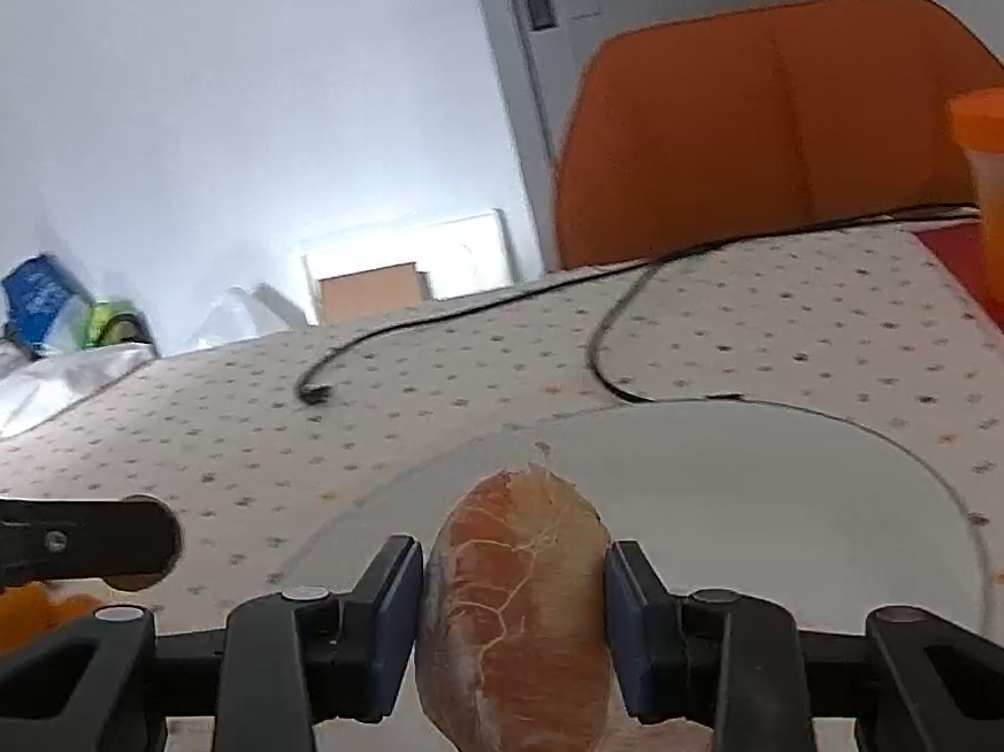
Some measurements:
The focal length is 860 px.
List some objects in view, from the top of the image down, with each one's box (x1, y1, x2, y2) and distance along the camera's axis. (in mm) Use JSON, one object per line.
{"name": "blue snack bag", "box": [0, 253, 92, 355], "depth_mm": 1813}
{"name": "white plastic bag", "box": [187, 287, 290, 351], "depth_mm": 1765}

